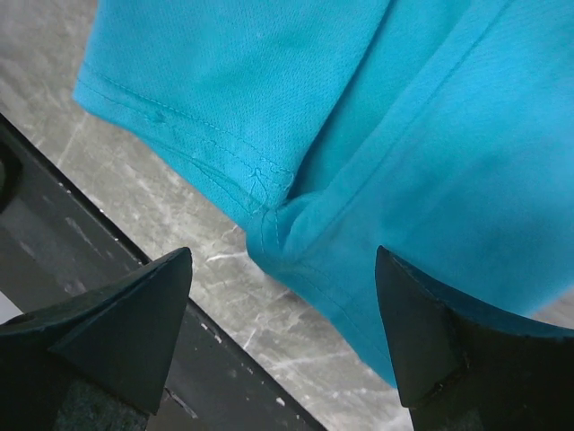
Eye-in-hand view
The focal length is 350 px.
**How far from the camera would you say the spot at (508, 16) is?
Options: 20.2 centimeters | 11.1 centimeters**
11.1 centimeters

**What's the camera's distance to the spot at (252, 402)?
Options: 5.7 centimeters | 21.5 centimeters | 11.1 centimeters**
21.5 centimeters

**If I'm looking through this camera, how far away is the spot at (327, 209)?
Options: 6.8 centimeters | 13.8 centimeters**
13.8 centimeters

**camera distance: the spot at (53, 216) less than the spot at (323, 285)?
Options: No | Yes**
No

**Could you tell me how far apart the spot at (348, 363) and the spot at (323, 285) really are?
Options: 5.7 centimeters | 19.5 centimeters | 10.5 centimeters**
5.7 centimeters

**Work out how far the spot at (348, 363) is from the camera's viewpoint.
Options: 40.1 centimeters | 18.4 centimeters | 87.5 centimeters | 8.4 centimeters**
18.4 centimeters

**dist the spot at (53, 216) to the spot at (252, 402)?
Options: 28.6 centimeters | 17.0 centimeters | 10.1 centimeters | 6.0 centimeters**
17.0 centimeters

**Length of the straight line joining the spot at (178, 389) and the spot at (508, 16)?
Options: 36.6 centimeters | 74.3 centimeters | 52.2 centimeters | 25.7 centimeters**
25.7 centimeters

